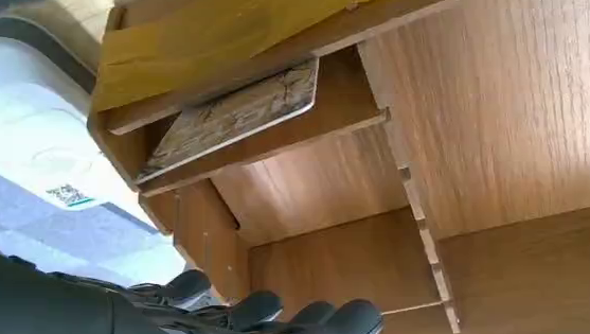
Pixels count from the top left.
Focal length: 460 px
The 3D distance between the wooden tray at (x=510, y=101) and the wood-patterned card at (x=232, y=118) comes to 12.8 centimetres.
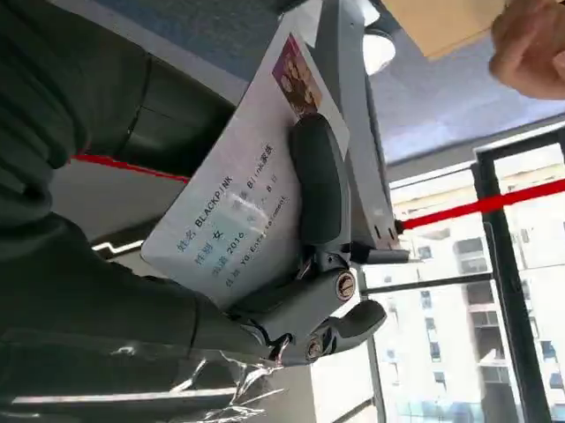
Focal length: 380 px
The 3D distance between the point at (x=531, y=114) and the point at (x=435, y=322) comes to 181.6 centimetres.
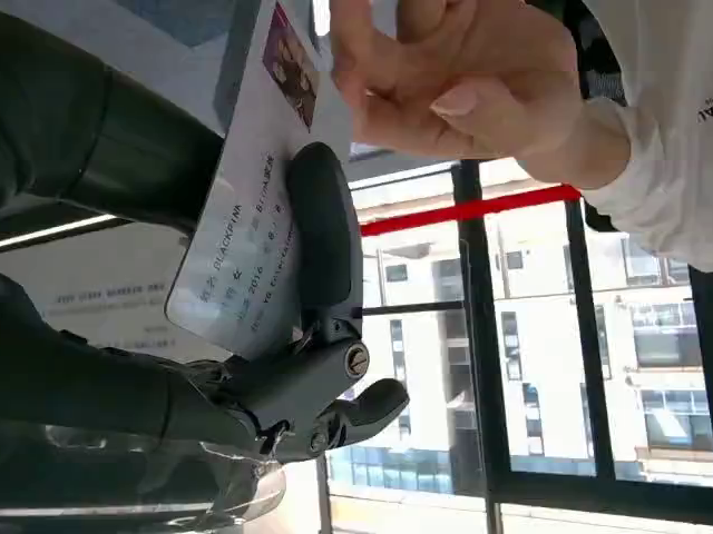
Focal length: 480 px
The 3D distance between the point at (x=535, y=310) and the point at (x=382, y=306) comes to 101.2 centimetres.
